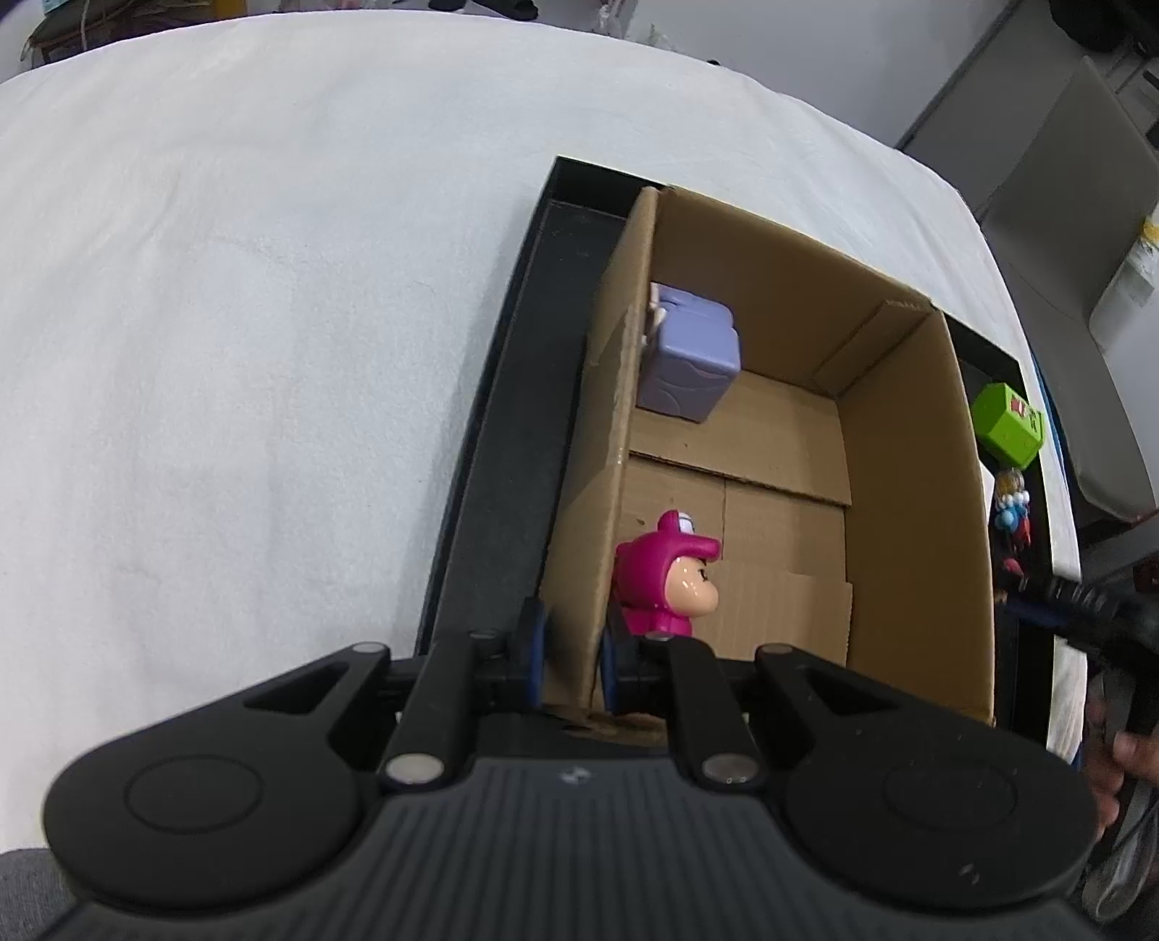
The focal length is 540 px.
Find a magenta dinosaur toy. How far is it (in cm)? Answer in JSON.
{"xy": [661, 586], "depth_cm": 17.6}
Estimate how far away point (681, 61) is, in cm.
41.6
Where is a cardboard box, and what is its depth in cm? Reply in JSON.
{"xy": [831, 472], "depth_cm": 25.0}
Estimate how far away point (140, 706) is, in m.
0.16
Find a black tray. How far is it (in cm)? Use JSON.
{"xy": [505, 491], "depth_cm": 22.4}
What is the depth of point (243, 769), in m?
0.05
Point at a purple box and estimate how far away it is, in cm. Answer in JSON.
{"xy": [689, 367], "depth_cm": 21.1}
